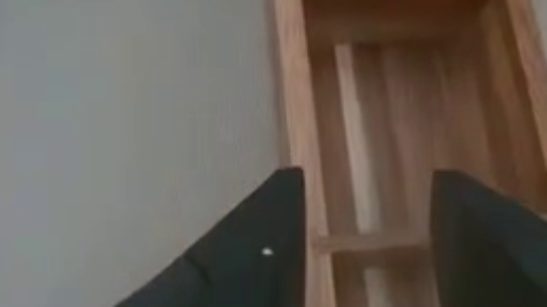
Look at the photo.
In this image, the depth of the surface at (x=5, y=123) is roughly 9.5 inches.
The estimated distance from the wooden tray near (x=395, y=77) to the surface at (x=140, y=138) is 3.6 inches.
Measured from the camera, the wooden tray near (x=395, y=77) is 9.4 inches away.
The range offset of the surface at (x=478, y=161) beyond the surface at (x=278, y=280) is 6.3 inches.
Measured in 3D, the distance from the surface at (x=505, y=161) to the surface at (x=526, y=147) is 0.7 inches.
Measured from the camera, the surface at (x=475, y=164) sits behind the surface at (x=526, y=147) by 1.2 inches.
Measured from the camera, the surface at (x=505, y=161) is 8.5 inches away.
